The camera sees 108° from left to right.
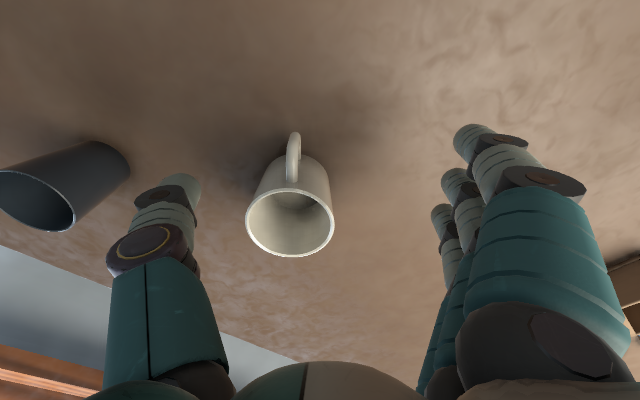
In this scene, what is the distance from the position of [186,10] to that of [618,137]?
49.6 cm

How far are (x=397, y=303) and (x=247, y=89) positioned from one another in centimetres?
45.4

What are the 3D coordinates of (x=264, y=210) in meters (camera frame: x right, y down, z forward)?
(-0.068, 0.013, 0.284)

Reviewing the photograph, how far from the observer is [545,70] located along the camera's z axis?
24.1 cm

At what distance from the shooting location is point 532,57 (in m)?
0.234

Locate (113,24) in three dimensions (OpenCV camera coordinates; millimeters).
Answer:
(-192, -163, 216)

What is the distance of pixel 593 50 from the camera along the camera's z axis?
9.11 inches

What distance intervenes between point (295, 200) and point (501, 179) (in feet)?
0.800

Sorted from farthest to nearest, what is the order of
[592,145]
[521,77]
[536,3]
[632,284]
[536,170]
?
[632,284], [592,145], [521,77], [536,3], [536,170]

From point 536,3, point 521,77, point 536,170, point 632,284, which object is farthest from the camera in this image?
point 632,284

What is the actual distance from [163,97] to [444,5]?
0.292 meters

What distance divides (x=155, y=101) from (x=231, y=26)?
0.116 meters

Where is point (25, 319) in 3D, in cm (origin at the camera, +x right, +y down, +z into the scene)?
(-106.1, 43.1, 83.8)

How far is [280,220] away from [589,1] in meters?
0.370

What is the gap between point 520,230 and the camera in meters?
0.073

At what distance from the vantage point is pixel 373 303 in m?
0.464

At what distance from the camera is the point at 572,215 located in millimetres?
79

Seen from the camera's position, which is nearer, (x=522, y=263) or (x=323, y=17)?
(x=522, y=263)

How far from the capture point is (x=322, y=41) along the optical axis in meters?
0.225

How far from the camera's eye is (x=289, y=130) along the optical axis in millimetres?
272

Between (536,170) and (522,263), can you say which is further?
(536,170)

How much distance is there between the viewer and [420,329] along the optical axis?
52.1 centimetres

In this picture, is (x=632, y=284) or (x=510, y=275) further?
(x=632, y=284)
